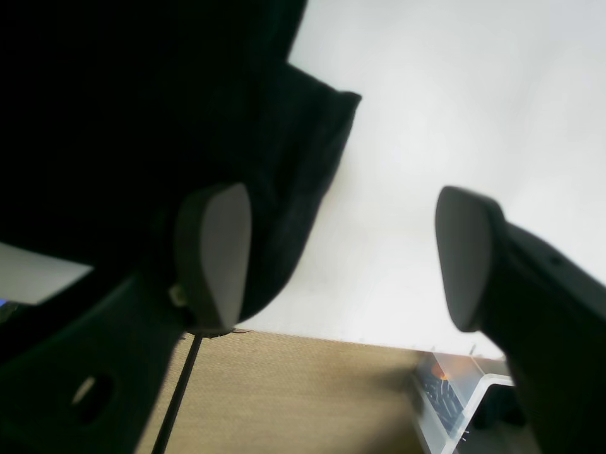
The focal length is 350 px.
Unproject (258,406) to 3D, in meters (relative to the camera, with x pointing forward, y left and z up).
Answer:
(1.260, 0.155, -0.643)

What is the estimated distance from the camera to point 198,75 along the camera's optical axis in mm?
156

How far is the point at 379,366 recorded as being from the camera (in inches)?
49.59

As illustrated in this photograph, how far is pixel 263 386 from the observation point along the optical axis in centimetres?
123.1

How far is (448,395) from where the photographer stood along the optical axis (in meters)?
1.15

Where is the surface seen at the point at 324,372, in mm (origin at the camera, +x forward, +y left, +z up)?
(1241, -80, -522)

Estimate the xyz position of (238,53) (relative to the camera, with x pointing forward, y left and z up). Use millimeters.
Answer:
(155, 28, 76)

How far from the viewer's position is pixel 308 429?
1.32 m

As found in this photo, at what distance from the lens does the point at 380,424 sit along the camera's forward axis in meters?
1.36

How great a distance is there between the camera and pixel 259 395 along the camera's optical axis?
49.04 inches

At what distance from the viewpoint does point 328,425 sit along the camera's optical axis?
1.33 m

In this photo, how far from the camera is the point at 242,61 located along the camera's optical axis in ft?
0.51
